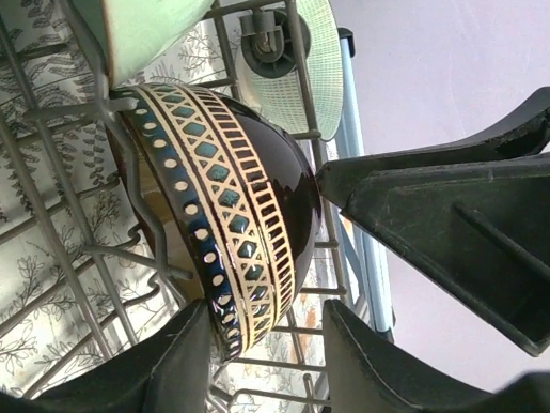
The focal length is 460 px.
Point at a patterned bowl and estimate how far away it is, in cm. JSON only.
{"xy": [228, 177], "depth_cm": 13.7}
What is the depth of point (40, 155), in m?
0.187
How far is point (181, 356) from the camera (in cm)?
9.7
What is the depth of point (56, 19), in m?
0.192
